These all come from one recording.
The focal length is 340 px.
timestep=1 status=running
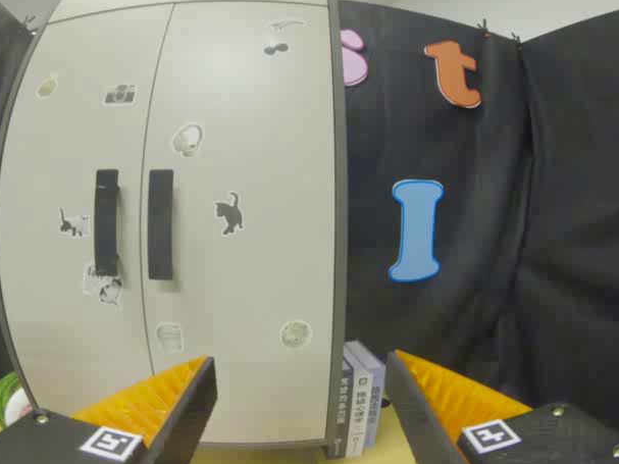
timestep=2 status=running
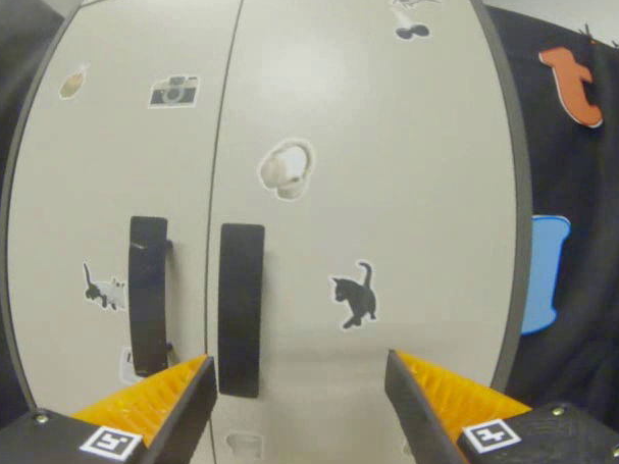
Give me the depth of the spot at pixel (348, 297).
The z-distance from the camera to the spot at pixel (348, 297) is 24.9 cm.
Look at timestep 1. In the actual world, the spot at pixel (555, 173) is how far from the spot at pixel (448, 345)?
A straight line from the spot at pixel (555, 173) to the spot at pixel (448, 345) would be 72.1 cm long.
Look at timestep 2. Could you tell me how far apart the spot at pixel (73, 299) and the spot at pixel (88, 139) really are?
Between the spot at pixel (73, 299) and the spot at pixel (88, 139), the distance is 18.4 cm.
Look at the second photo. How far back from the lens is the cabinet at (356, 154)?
The distance between the lens and the cabinet at (356, 154) is 24.9 cm.
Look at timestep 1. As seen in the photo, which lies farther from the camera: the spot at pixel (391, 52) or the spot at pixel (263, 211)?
Of the spot at pixel (391, 52) and the spot at pixel (263, 211), the more distant from the viewpoint is the spot at pixel (391, 52).
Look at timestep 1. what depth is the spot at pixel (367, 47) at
The picture puts the spot at pixel (367, 47) at a depth of 83.1 cm.
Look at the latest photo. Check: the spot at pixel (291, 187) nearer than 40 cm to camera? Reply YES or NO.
YES
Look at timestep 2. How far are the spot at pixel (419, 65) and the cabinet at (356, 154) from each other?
The spot at pixel (419, 65) and the cabinet at (356, 154) sit about 11.8 cm from each other.
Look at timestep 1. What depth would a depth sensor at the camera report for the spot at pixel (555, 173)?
Judging by eye, the spot at pixel (555, 173) is 74.5 cm from the camera.
